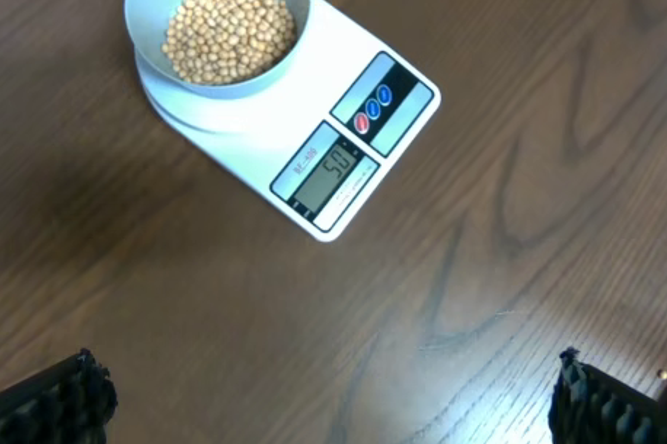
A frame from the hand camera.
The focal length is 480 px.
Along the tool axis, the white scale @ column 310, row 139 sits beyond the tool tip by twenty-seven centimetres.
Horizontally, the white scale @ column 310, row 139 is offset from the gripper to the left.
